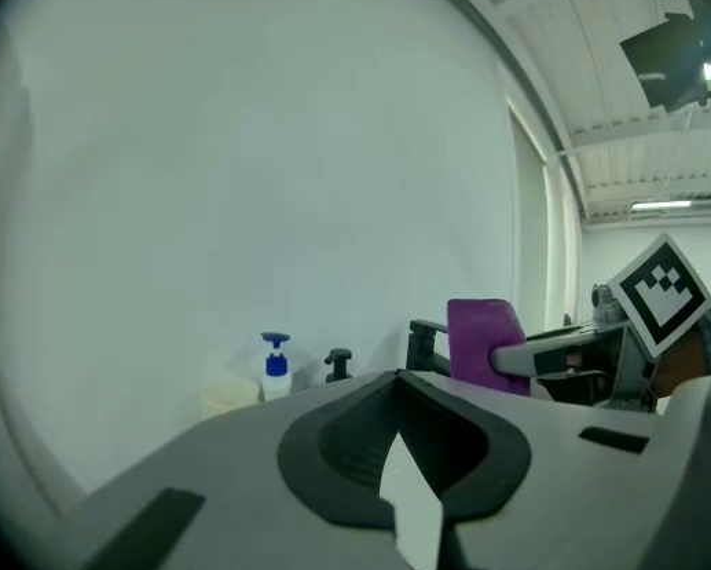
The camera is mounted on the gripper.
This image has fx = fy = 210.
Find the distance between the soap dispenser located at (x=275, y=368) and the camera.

approximately 11.4 in

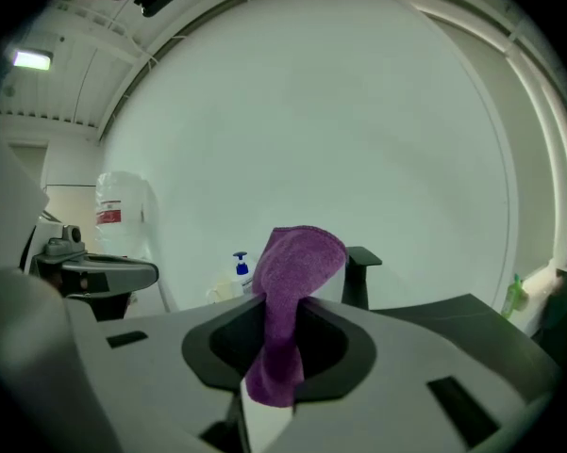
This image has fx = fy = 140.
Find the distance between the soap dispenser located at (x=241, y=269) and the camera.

approximately 14.0 in

